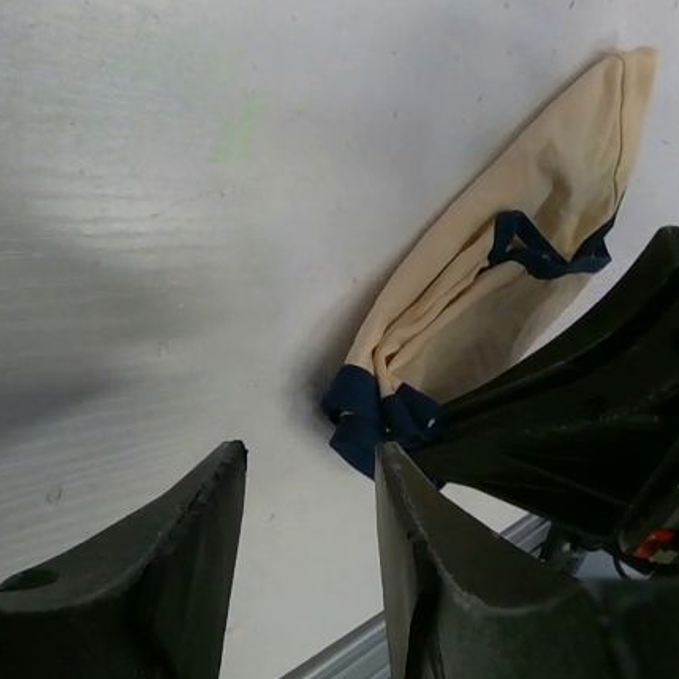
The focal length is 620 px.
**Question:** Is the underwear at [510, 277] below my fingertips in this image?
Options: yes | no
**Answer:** no

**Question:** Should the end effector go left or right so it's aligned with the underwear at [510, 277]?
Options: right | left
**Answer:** right

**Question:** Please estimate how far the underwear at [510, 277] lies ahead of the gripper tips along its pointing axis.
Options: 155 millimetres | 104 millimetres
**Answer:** 104 millimetres

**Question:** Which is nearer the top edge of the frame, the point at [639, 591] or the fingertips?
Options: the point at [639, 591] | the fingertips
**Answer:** the fingertips

